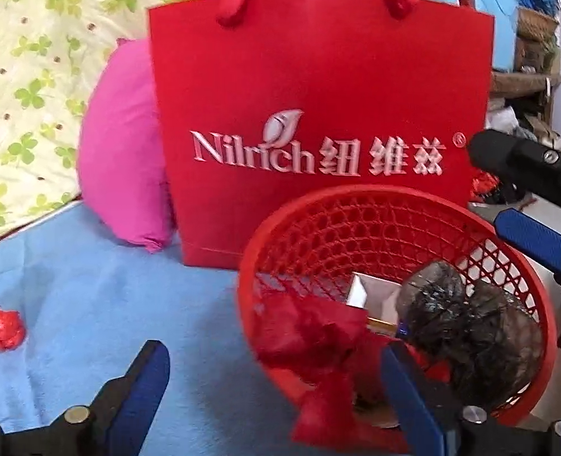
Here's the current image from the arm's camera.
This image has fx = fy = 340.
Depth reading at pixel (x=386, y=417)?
0.168 m.

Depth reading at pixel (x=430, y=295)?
0.229 m.

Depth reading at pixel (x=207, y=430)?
0.253 m.

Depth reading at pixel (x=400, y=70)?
0.257 m.

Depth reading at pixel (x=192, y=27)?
0.264 m.

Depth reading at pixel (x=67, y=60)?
0.744 m.

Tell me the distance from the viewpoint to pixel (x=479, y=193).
1.068 m.

